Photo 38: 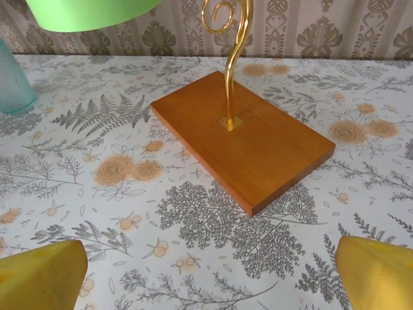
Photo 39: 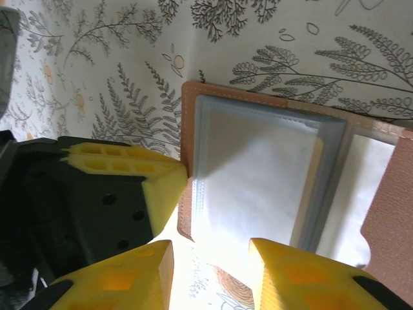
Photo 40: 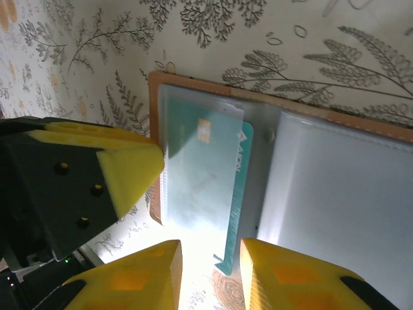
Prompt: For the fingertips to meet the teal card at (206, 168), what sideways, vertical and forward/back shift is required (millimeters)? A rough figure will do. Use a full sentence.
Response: The TCP reaches the teal card at (206, 168) after a tool-frame translation of 2 mm to the left, 11 mm up and 45 mm forward.

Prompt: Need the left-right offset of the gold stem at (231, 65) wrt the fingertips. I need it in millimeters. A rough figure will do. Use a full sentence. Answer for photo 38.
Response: The lateral offset of the gold stem at (231, 65) from the gripper fingertips is 23 mm to the right.

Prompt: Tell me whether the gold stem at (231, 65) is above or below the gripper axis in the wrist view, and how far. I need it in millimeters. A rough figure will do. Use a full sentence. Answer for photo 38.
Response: To bring the jaws onto the gold stem at (231, 65) vertically in the wrist view, the gripper should travel 47 mm up.

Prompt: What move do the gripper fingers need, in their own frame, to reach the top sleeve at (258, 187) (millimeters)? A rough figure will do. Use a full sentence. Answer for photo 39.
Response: Expressed in the hand's own frame, the displacement to the top sleeve at (258, 187) is 22 mm to the right, 10 mm up and 29 mm forward.

